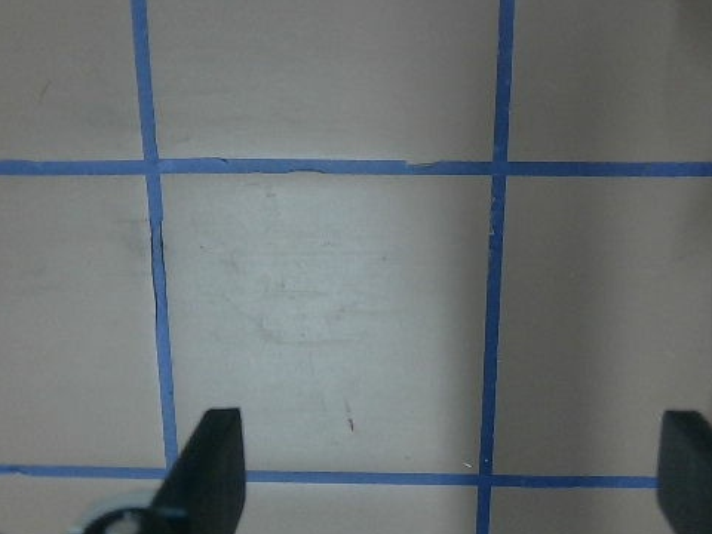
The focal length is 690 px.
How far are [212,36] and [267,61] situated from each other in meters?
0.040

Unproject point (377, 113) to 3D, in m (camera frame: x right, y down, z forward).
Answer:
(0.015, -0.105, 0.467)

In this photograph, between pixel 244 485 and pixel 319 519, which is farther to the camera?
pixel 319 519

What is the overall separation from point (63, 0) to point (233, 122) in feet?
0.455

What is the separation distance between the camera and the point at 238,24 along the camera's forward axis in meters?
0.463

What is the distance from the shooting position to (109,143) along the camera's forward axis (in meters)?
0.485

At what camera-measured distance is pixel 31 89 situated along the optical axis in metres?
0.483

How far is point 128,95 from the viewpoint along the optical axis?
47.8 cm

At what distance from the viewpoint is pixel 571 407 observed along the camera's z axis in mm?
491

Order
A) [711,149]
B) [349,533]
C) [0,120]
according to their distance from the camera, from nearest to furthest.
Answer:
1. [711,149]
2. [0,120]
3. [349,533]

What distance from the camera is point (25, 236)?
501mm

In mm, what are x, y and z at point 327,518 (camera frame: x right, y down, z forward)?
(-21, 188, 519)

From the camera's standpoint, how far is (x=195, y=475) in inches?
4.56

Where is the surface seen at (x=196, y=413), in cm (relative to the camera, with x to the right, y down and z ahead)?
(-11.7, 10.7, 51.3)

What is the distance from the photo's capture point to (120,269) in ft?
1.640

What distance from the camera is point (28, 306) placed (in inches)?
20.05

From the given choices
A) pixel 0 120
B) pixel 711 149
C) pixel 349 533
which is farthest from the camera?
pixel 349 533

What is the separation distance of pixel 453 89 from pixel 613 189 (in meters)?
0.130

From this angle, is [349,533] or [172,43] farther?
[349,533]

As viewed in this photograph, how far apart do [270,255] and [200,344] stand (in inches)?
3.30

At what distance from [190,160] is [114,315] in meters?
0.125

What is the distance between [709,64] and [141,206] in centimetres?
40.1
